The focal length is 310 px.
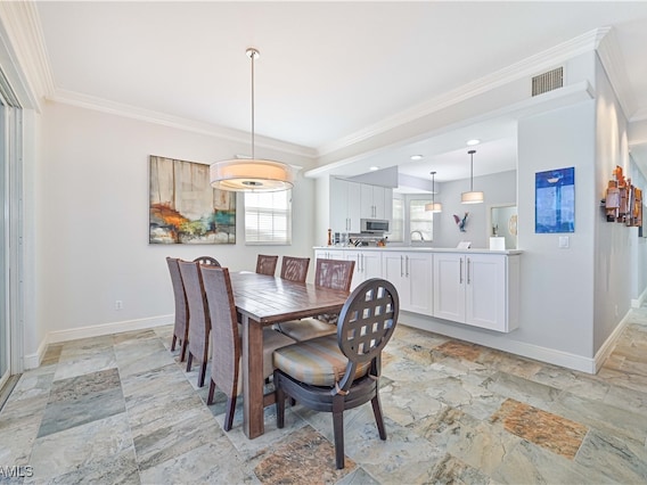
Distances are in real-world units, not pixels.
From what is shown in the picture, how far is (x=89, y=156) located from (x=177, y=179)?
0.98 metres

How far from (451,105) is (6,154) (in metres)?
4.39

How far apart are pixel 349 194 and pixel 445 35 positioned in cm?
330

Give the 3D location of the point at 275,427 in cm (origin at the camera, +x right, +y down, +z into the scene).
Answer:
(-30, 116, 191)

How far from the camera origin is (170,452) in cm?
170

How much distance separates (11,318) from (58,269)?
0.88 metres

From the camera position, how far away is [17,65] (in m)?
2.20

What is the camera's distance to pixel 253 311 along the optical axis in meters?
1.81

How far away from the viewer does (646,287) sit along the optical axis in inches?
276

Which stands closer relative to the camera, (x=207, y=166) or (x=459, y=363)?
(x=459, y=363)

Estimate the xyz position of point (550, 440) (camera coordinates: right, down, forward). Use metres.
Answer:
(1.33, 1.15, 1.81)

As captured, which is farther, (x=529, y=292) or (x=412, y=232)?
(x=412, y=232)

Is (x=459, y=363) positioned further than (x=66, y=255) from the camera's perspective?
No

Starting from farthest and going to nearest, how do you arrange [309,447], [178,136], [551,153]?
[178,136]
[551,153]
[309,447]

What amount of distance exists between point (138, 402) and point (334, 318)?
1593 millimetres

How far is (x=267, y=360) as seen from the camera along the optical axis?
1906 mm

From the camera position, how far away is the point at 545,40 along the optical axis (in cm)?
265

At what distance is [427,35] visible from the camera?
2586 millimetres

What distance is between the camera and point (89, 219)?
360 cm

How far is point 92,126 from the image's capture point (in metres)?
3.63

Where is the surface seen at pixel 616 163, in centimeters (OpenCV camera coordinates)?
(315, -85, 335)

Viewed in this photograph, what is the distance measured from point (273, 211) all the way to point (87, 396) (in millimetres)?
3550

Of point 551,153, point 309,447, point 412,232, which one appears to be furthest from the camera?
point 412,232
